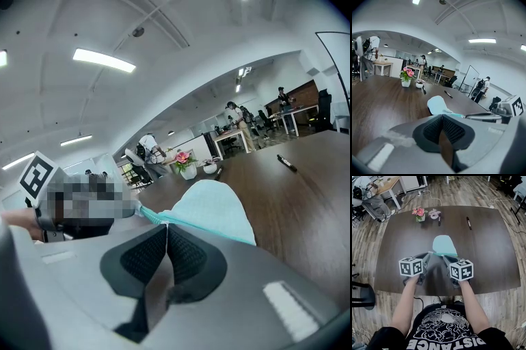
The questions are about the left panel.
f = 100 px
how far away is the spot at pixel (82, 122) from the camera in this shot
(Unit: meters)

2.852 meters

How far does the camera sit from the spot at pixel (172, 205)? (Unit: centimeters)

34.7 centimeters

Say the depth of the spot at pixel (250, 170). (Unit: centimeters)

32.0 centimeters

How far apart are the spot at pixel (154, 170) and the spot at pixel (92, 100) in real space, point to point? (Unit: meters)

3.157 meters

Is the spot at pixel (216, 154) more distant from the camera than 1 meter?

yes

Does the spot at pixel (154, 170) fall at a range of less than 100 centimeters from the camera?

no

